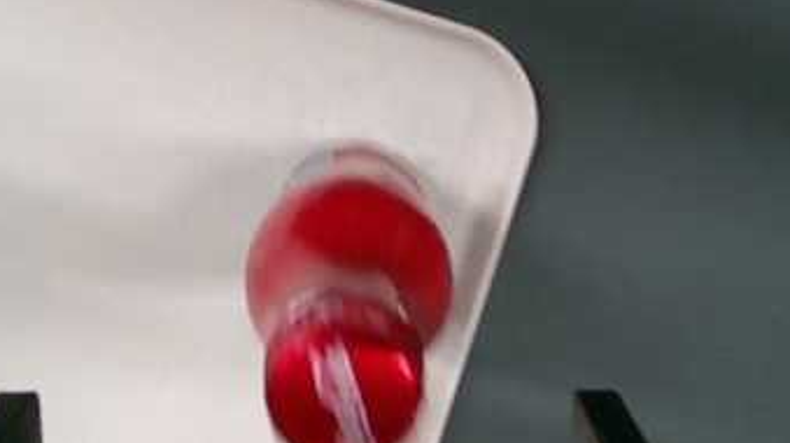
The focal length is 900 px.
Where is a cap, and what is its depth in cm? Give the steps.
Pixel: (346, 367)
Opposite edges: (266, 377), (422, 377)
Size in pixels = 422 - 266 = 156 px
True size: about 3.0 cm
Depth = focal length * true size / size in pixels = 900 * 3.0 / 156 = 17.3 cm
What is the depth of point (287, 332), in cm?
17.3
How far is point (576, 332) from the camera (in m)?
0.342
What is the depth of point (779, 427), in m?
0.346
